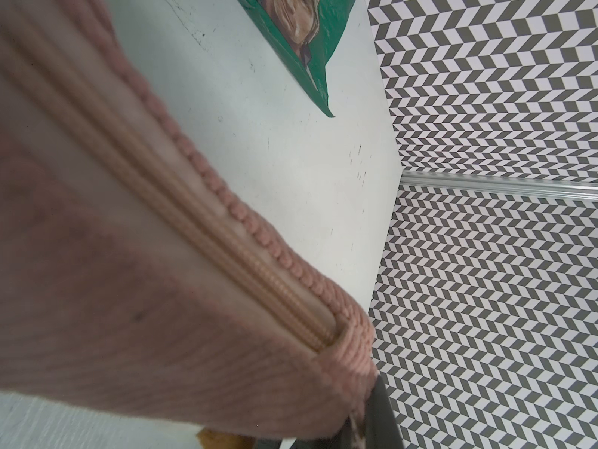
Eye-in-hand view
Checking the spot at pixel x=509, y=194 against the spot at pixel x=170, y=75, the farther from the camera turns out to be the spot at pixel x=509, y=194.
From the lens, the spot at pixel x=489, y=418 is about 579 mm away.
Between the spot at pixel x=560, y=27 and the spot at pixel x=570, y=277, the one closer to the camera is the spot at pixel x=560, y=27.
